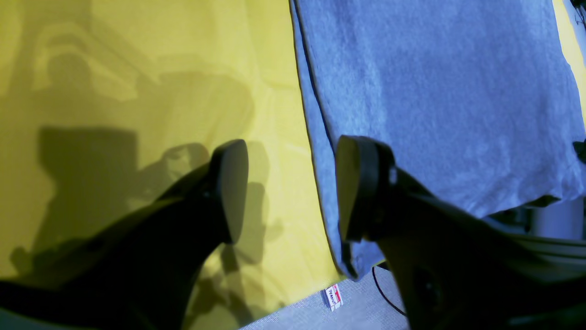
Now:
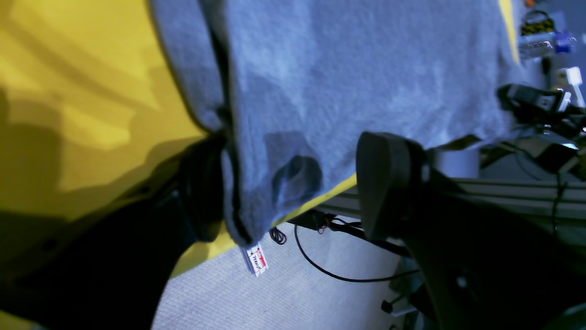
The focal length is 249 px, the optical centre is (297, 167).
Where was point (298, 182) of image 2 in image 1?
hidden
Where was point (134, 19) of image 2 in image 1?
[306, 165]
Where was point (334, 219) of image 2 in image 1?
hidden
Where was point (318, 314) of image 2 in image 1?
out of view
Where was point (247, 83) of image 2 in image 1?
hidden
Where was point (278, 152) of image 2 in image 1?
hidden
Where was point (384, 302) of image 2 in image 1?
out of view
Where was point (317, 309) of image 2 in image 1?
out of view
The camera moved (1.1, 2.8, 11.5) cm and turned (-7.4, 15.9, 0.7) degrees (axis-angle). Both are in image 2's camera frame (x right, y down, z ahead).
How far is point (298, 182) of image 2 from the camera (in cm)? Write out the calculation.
Same point in image 1: hidden, so can't triangulate
Estimated depth ≈ 14.0 cm
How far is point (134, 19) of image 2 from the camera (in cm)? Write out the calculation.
Same point in image 1: (306, 165)
Lens distortion: small
With the camera's turn undone = (306, 165) rotated by (7.4, -15.9, -0.7) degrees = (235, 132)
Shift in y = 132 − 19 = 113 px
Pixels from centre = 132 − 167 = -35 px
Depth = (focal length × move down − pixels from centre × move ahead) ÷ shift = (249 × 2.8 − (-35) × 11.5) ÷ 113 = (697.2 − (-402.5)) ÷ 113 = 1099.7 ÷ 113 = 9.7 cm
